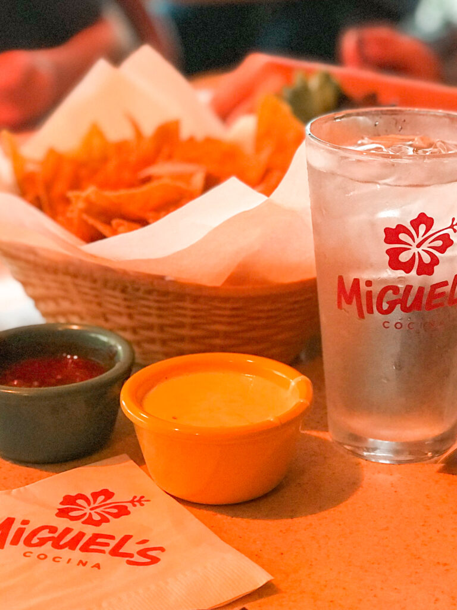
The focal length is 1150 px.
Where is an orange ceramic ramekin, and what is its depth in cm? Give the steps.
Position in the image: (219, 446)
Opposite edges: (137, 435), (298, 431)
Span in the image = sqrt((298 - 137)^2 + (435 - 431)^2) = 161 px
True span ≈ 7.2 cm
Depth = focal length * true span / span in the image = 1150 * 7.2 / 161 = 51.4 cm
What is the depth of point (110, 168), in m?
0.703
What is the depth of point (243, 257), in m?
0.589
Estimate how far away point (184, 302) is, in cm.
59.7
